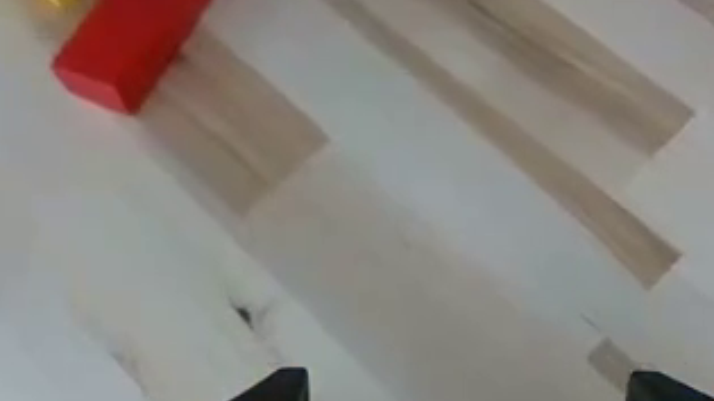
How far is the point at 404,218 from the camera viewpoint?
216mm

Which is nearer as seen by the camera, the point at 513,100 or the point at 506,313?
the point at 506,313

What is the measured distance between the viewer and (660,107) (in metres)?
0.23

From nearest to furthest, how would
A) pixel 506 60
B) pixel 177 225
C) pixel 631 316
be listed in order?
1. pixel 631 316
2. pixel 177 225
3. pixel 506 60

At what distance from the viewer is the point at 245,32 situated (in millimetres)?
252

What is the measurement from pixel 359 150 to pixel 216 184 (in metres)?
0.04

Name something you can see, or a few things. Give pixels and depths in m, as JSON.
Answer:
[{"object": "red block", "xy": [148, 1], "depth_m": 0.242}]

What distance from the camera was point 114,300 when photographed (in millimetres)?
209

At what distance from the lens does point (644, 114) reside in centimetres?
22.8

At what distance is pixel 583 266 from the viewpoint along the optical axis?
0.20 metres

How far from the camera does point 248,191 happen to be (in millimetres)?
223

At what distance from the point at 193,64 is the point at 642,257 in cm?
15.3

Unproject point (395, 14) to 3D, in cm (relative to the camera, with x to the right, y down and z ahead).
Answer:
(1.3, -6.2, 25.3)

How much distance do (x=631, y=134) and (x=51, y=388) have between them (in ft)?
0.60

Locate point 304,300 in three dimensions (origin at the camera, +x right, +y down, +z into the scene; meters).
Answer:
(-0.014, 0.028, 0.205)

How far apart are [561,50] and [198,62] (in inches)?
4.66

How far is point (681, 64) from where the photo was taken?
9.31 inches
